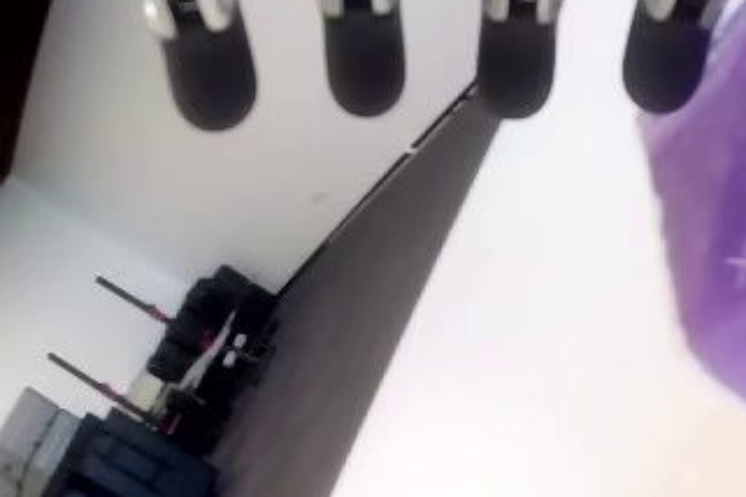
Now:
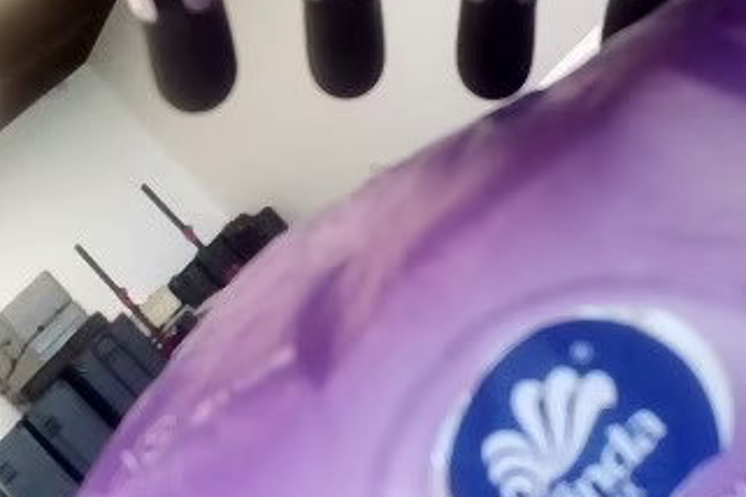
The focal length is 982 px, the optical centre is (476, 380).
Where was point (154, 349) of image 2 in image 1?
[152, 433]
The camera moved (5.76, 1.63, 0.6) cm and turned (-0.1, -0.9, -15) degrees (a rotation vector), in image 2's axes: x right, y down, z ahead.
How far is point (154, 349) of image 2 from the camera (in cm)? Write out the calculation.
In image 1: (152, 433)
Lens distortion: too large to triangulate
Estimated depth ~ 539.0 cm
